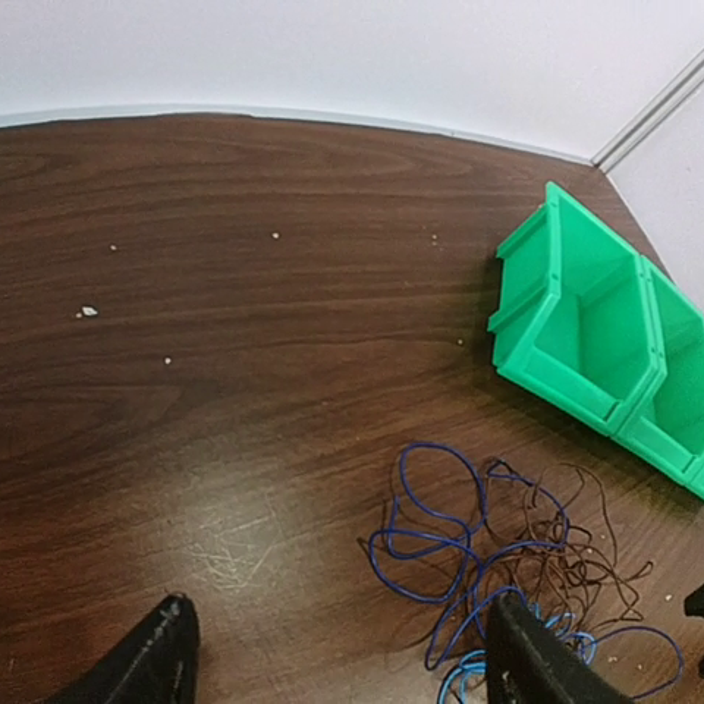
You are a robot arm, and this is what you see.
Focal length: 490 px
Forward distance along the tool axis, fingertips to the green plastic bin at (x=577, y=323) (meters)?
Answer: 0.350 meters.
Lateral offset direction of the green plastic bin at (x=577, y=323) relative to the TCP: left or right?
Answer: Right!
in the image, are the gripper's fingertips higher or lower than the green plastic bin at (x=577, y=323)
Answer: Lower.
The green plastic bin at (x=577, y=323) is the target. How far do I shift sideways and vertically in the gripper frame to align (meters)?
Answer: Right 0.225 meters, down 0.054 meters.
